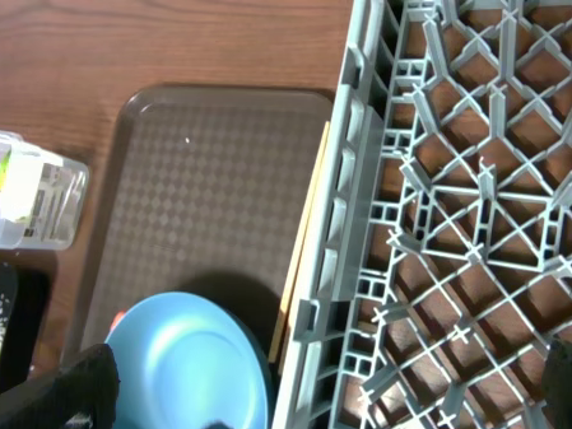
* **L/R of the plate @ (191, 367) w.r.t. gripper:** left
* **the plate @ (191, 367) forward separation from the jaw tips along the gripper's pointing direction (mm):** 253
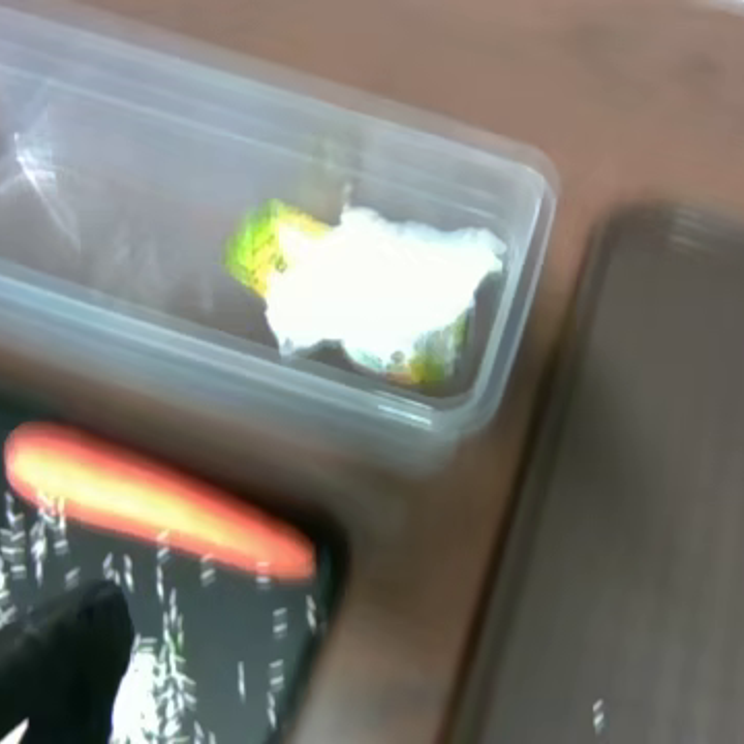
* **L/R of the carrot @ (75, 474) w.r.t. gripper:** left
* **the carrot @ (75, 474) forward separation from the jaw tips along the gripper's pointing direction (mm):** 164
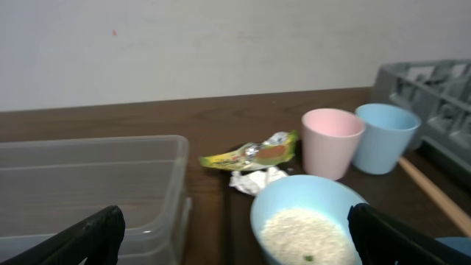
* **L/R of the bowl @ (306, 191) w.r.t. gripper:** right
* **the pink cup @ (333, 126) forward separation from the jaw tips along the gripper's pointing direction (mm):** 238
